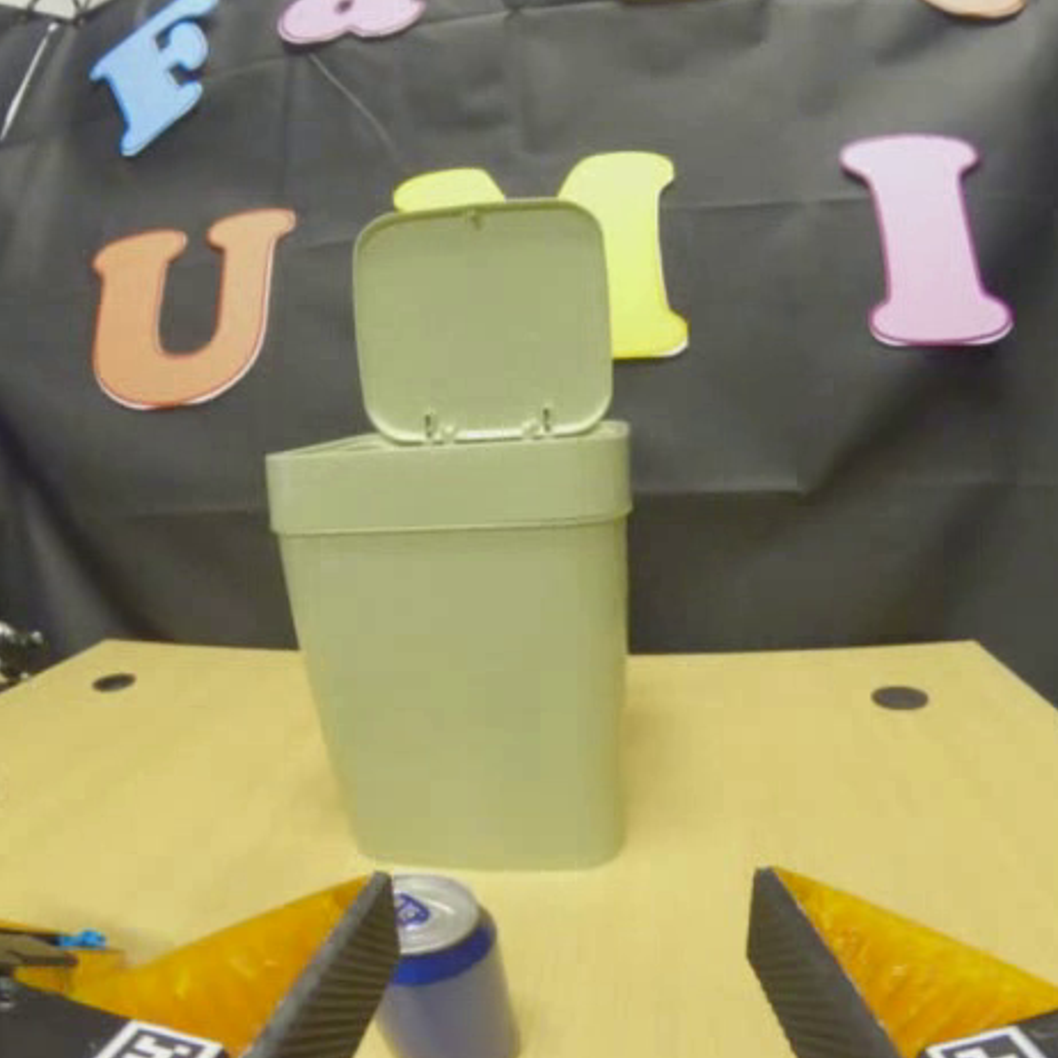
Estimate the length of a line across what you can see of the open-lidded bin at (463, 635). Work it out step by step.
True size ≈ 19.2 cm
Edges: (275, 535), (626, 535)
Size in pixels = 626 − 275 = 351 px
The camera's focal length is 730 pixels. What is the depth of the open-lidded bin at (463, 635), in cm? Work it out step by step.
Depth = focal length × true size / size in pixels = 730 × 19.2 / 351 = 39.9 cm
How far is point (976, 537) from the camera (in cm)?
75.5
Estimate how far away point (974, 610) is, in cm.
77.6
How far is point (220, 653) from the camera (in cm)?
85.0
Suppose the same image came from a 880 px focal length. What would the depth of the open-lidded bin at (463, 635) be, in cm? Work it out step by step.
Depth = focal length × true size / size in pixels = 880 × 19.2 / 351 = 48.1 cm
